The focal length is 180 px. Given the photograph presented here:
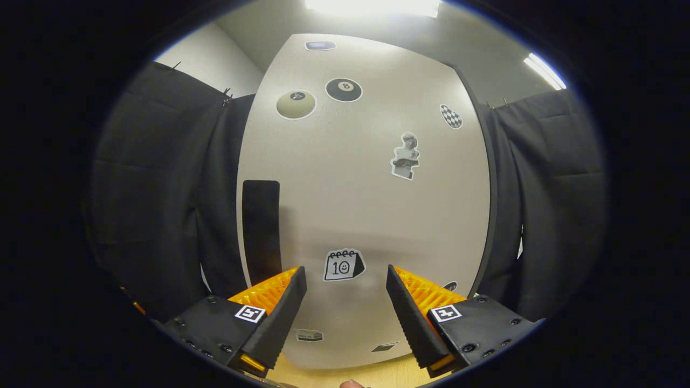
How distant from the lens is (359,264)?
0.543 ft

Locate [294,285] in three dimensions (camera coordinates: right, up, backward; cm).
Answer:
(-4.0, -7.7, -11.4)

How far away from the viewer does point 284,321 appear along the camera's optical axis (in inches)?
2.95

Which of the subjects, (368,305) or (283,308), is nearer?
(283,308)

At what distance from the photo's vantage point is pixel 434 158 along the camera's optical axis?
0.625 feet

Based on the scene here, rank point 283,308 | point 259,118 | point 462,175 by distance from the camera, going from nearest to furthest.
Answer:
point 283,308 → point 259,118 → point 462,175

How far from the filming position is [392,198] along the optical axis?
0.576 feet

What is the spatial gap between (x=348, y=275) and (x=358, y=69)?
11.55 inches

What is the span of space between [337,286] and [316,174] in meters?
0.131

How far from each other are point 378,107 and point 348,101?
0.036 meters

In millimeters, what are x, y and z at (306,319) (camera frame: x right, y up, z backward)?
(-46, -161, -151)

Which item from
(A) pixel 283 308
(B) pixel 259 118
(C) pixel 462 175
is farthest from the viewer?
(C) pixel 462 175

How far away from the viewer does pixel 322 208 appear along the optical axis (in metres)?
0.159

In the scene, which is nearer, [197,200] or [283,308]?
[283,308]

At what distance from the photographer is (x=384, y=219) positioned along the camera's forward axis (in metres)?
0.172

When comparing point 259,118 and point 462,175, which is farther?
point 462,175

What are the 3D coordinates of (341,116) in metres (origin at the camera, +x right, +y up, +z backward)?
(-0.005, 0.100, -0.168)

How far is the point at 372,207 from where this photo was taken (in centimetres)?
17.0

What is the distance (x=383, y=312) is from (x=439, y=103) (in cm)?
34.8

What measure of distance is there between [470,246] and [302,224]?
9.62 inches

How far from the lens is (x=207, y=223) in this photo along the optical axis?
0.225m

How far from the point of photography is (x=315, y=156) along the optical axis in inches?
6.31
